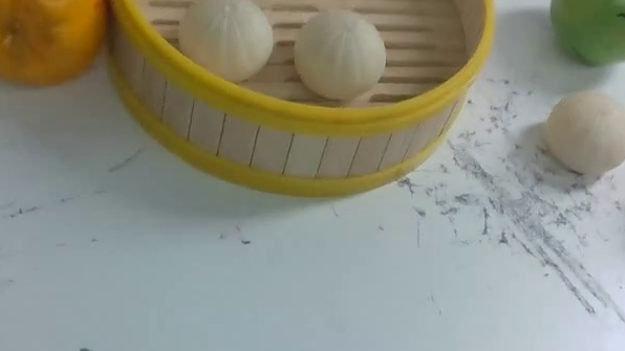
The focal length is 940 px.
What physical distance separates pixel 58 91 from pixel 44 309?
0.139 m

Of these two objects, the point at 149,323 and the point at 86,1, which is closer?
the point at 149,323

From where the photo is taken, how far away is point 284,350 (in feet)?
1.527

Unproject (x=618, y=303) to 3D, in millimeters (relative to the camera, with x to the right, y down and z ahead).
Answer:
(169, 71, 525)

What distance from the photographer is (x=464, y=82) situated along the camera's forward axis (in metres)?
0.514

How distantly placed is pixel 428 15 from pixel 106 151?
21.6 cm

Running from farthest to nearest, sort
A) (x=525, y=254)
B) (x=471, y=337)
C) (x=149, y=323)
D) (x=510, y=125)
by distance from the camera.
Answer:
(x=510, y=125), (x=525, y=254), (x=471, y=337), (x=149, y=323)

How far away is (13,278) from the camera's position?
0.460 meters

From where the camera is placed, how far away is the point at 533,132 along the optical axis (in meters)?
0.590

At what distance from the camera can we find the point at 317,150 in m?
0.495

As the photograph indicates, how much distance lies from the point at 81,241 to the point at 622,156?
31.4 centimetres

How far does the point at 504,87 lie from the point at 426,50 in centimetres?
6.7

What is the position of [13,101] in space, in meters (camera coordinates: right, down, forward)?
(-0.165, -0.041, 0.524)

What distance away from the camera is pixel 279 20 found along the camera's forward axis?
559 millimetres

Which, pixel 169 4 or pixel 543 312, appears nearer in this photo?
pixel 543 312

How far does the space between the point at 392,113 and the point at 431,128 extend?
0.044m

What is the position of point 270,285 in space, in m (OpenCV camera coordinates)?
(-0.022, 0.057, 0.486)

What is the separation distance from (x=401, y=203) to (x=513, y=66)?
0.146m

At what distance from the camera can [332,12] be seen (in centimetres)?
52.4

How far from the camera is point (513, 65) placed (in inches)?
24.51

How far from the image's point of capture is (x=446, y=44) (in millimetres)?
578

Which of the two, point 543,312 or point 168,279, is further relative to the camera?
point 543,312

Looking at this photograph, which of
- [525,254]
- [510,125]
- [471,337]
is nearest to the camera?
[471,337]
